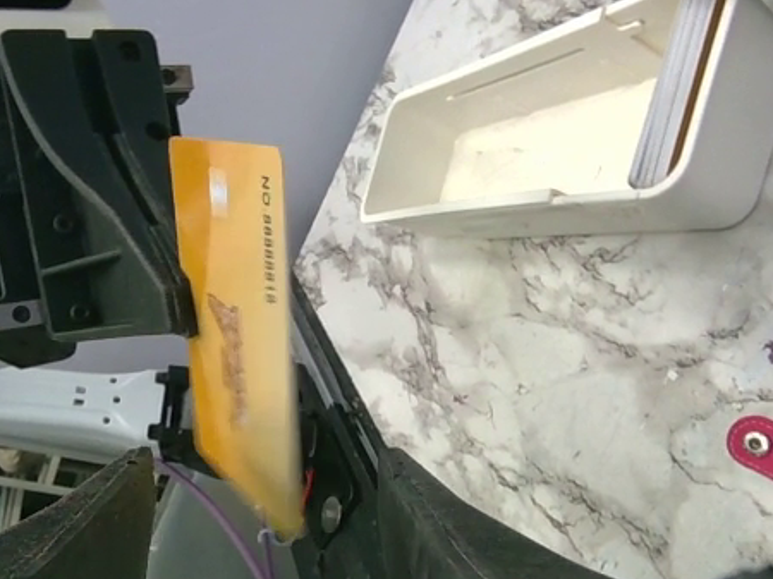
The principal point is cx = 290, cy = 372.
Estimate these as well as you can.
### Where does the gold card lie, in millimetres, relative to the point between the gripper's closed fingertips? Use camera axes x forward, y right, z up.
(-12, -7, 56)

